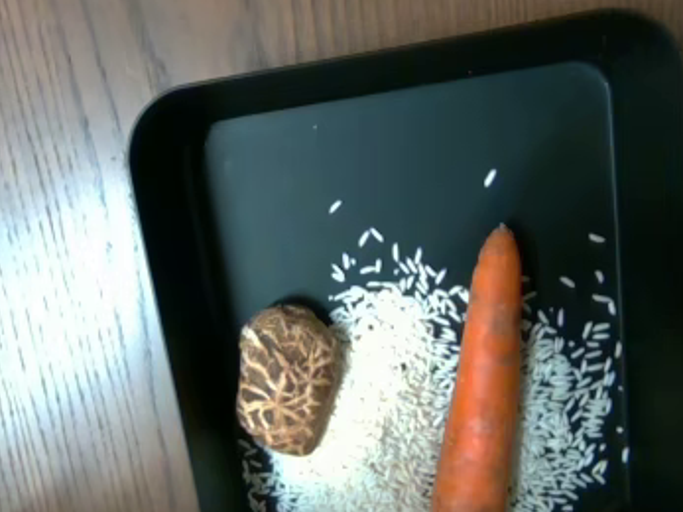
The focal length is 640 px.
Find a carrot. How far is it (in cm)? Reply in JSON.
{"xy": [477, 449], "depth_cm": 24.8}
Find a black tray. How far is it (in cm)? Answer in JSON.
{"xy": [544, 101], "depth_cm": 23.7}
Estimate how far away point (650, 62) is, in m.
0.207
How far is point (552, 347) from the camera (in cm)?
25.9
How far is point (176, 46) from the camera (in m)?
0.254
